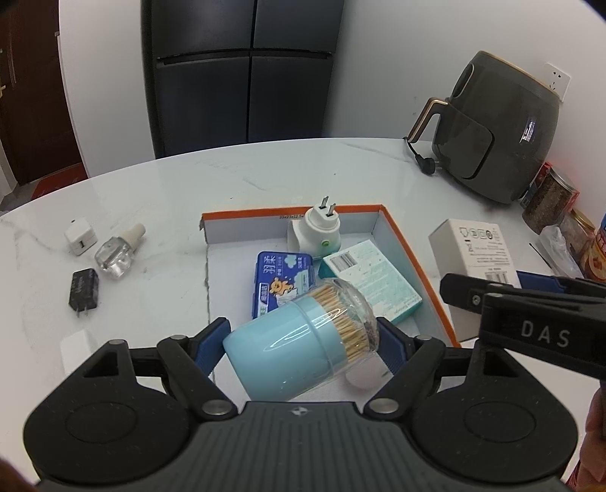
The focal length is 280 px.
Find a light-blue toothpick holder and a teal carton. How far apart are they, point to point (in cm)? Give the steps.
Light-blue toothpick holder: pixel (280, 356), depth ~ 11.4 cm
Teal carton: pixel (375, 284), depth ~ 28.8 cm
Offset across the image ~ 8.6 cm
Depth offset = 28.8 - 11.4 = 17.4 cm
Distance = sqrt(offset across the image**2 + depth offset**2) = sqrt(8.6**2 + 17.4**2) = 19.4 cm
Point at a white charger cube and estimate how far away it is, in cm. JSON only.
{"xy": [80, 238], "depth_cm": 28.9}
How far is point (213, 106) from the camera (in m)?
1.07
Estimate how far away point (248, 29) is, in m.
0.86
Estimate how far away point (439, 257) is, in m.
0.17
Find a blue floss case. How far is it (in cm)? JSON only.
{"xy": [282, 280], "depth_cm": 27.5}
